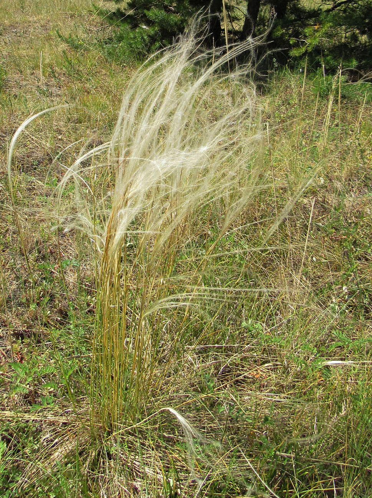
In the actual world, point column 119, row 420 is how far from the clump of grass @ column 161, row 212? A rough figure will do.
Answer:
Around 14 inches.
please estimate depth for the clump of grass @ column 161, row 212
A rough figure will do.
Answer:
Around 39 inches.
Tell me the distance from the camera to point column 304, row 420. A rough figure will do.
Answer:
Around 38 inches.
Calculate the distance from point column 304, row 420 to point column 103, row 301. A rough figure will do.
Answer:
Around 16 inches.
Is point column 215, row 397 less than 29 inches out from the lens?
Answer:
No.
